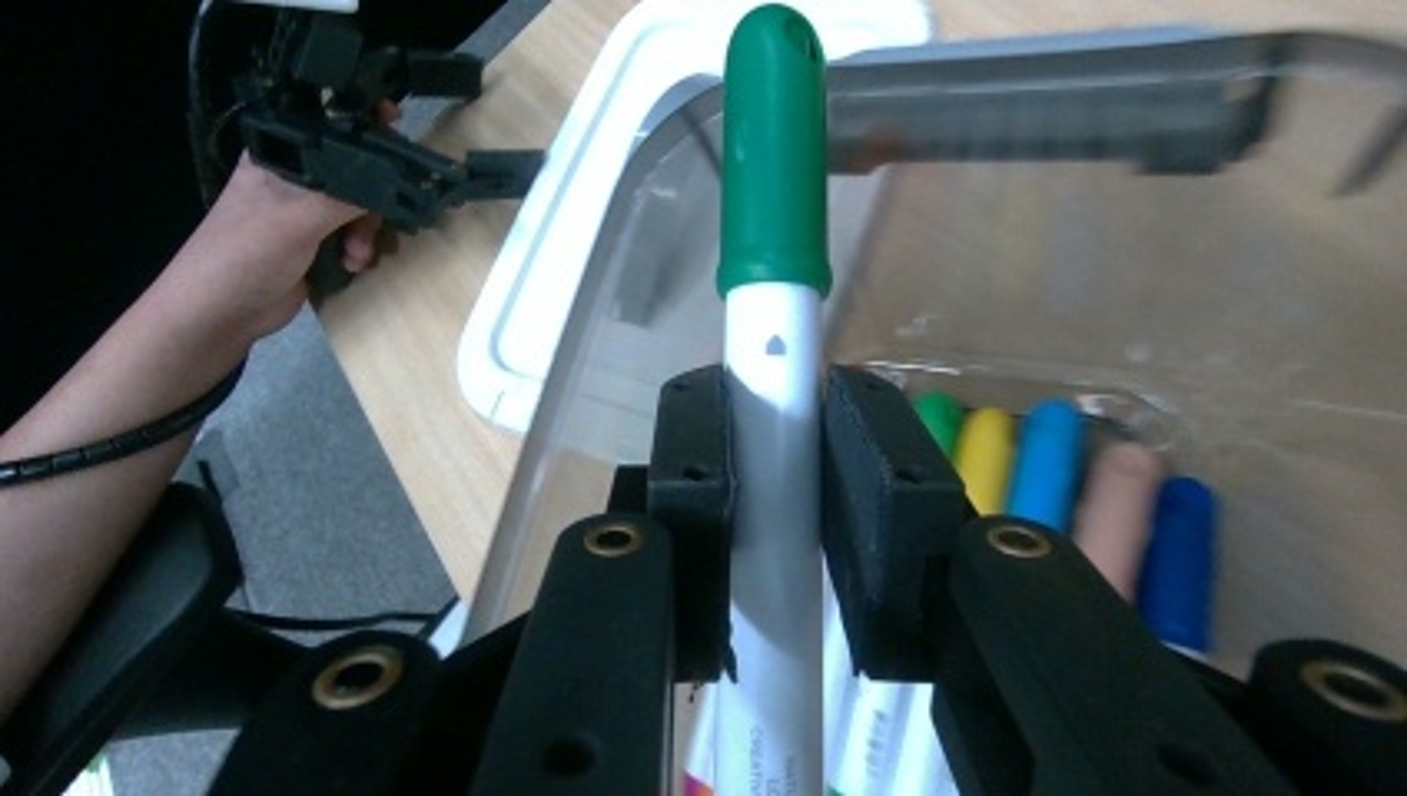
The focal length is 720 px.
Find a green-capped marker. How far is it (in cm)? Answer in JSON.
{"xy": [774, 87], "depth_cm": 11.3}
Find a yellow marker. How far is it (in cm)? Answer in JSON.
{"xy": [983, 456], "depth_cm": 22.8}
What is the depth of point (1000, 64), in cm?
15.1
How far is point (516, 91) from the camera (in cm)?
40.7
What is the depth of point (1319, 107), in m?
0.128
